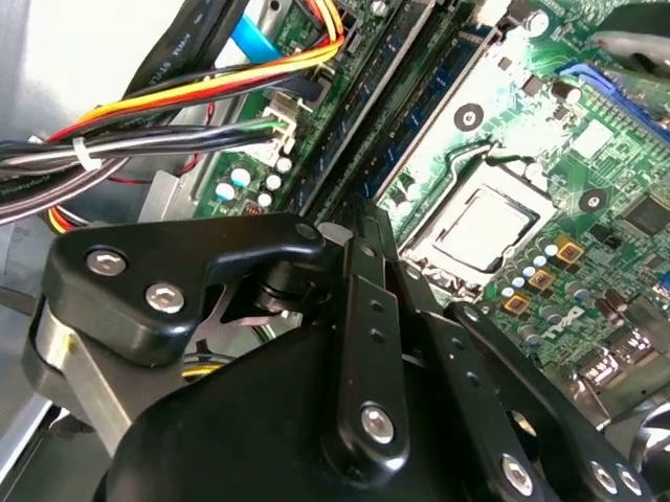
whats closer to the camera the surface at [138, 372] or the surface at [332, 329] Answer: The nearer to the camera, of the surface at [138, 372] and the surface at [332, 329], is the surface at [138, 372].
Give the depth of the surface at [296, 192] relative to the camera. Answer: Looking through the camera, the surface at [296, 192] is about 16.8 cm away.
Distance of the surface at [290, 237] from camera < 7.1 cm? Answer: no
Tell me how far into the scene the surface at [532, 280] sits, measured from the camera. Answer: From the lens, the surface at [532, 280] is about 20.3 cm away.
